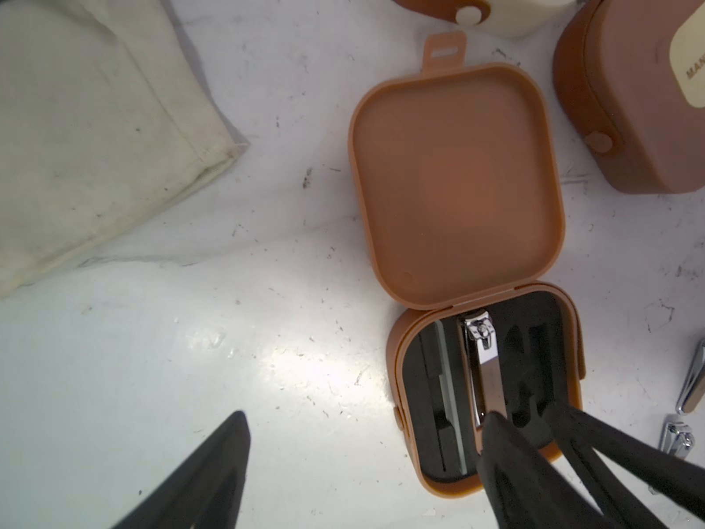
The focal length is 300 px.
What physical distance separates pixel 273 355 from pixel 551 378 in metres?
0.16

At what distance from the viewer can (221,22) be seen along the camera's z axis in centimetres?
13.4

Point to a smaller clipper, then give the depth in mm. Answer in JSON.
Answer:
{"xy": [677, 440], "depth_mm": 199}

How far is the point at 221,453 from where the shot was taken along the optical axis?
7.6 cm

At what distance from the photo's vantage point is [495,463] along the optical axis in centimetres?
8.7

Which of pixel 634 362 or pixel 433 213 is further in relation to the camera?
pixel 634 362

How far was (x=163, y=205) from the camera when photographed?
14.1cm

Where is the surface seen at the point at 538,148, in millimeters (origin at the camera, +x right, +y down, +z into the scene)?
(101, -59, 154)

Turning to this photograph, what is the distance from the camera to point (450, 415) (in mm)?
167

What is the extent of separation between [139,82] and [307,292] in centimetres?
11.1

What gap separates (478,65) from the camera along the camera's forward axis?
14.3 centimetres

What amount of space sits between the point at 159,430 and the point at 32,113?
14.5 centimetres

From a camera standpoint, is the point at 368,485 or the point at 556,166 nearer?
the point at 556,166

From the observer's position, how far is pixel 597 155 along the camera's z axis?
161 mm

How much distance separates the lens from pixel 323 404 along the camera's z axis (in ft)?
0.56

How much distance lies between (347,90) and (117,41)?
0.309 ft

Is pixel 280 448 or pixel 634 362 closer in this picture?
pixel 280 448

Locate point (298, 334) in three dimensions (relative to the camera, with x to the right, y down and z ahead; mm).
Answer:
(-28, 35, 162)
